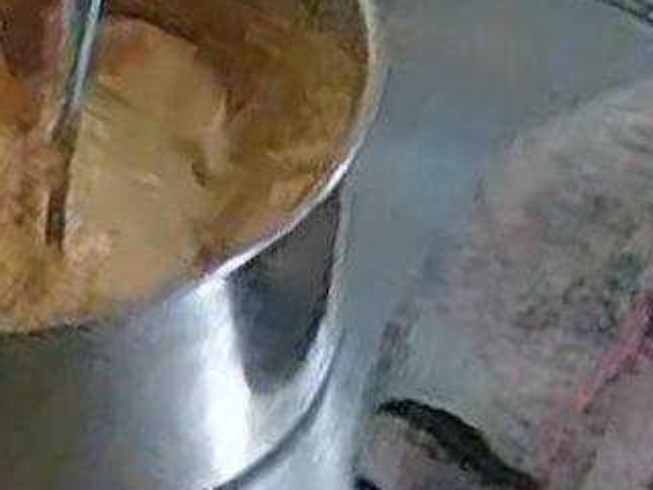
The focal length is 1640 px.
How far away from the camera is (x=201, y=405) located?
0.530 metres

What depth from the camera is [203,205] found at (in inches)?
21.50

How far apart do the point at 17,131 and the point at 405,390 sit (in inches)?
5.96

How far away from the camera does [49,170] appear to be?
1.764 ft

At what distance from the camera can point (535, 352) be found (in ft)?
1.695

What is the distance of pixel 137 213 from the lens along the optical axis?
1.785 feet

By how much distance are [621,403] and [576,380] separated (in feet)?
0.050

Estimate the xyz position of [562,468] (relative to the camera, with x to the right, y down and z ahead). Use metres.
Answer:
(0.072, 0.068, 0.503)

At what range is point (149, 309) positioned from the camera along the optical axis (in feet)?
1.725

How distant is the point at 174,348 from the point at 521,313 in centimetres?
11.1

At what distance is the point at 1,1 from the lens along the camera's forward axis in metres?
0.547

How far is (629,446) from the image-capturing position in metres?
0.499

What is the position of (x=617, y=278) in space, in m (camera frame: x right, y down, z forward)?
(0.092, 0.011, 0.515)

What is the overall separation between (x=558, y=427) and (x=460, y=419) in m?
0.030

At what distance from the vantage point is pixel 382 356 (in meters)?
0.521

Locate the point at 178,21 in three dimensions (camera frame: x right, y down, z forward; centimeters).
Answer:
(-4.9, -7.5, 54.6)

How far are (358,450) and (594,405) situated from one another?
0.074m
